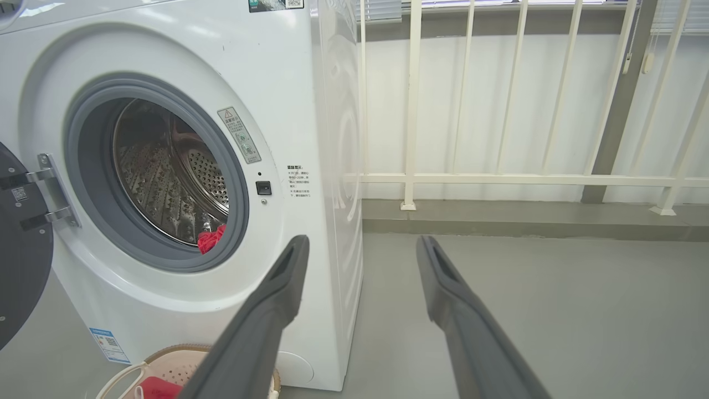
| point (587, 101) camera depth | 111.2 centimeters |
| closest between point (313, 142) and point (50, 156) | point (313, 142) |
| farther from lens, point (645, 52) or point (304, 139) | point (645, 52) |
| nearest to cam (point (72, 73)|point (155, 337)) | point (72, 73) |
